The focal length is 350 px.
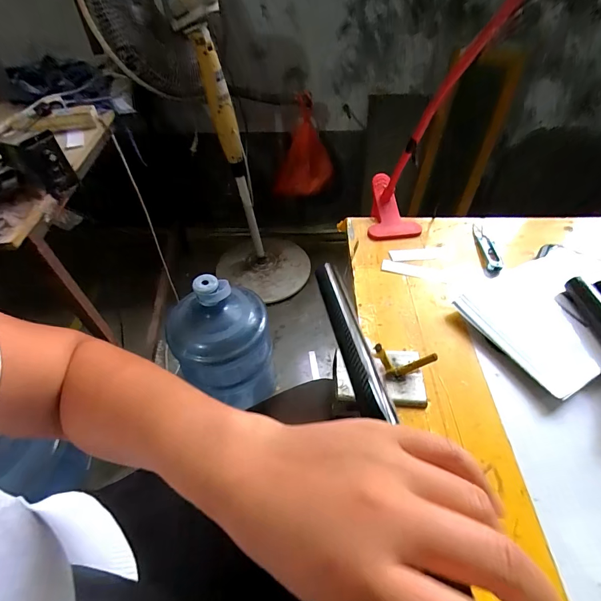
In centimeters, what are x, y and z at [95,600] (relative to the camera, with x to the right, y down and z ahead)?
(-16.9, 24.8, 28.8)

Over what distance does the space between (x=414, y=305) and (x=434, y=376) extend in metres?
0.090

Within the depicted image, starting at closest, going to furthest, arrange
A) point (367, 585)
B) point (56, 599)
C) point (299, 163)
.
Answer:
point (367, 585), point (56, 599), point (299, 163)

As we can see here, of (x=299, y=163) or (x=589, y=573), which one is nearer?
(x=589, y=573)

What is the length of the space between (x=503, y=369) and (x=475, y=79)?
130.7cm

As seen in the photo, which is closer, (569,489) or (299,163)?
(569,489)

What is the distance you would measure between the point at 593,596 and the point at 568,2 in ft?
4.782

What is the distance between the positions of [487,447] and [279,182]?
1.439 meters

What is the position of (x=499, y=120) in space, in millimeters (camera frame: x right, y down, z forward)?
(730, -662, 1280)

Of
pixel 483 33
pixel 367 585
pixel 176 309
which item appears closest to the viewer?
pixel 367 585

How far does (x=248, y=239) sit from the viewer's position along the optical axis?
5.226 feet

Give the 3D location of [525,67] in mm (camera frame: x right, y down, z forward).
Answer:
(744, -772, 1152)

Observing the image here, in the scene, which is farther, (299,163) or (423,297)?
(299,163)

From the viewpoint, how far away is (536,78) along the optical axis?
119.2 centimetres

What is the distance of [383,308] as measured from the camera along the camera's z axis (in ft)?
1.291

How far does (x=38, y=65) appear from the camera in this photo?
942 millimetres

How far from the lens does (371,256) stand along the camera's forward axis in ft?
1.463

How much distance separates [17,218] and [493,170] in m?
1.653

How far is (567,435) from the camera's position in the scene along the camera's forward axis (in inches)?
11.53

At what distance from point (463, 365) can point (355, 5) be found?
117.9 cm

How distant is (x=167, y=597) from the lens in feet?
1.072

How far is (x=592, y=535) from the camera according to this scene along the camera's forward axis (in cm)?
24.7

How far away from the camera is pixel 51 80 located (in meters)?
0.921
